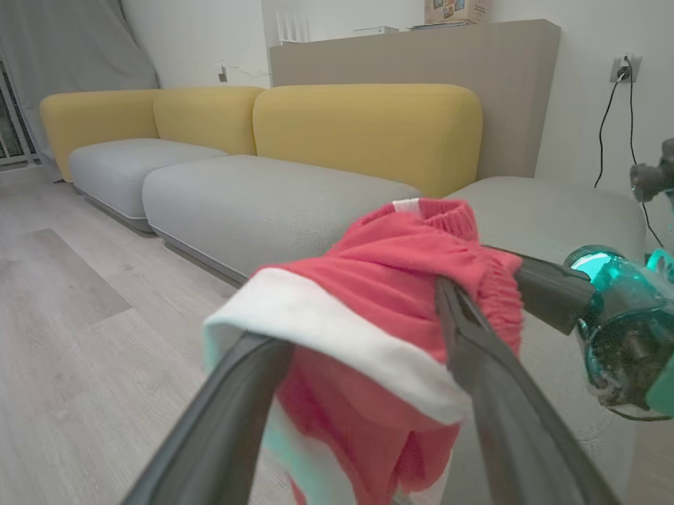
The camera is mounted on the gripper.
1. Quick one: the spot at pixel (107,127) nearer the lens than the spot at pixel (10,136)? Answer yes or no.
yes
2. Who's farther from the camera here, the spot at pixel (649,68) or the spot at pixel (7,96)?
the spot at pixel (7,96)
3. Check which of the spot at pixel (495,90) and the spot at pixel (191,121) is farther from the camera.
the spot at pixel (191,121)
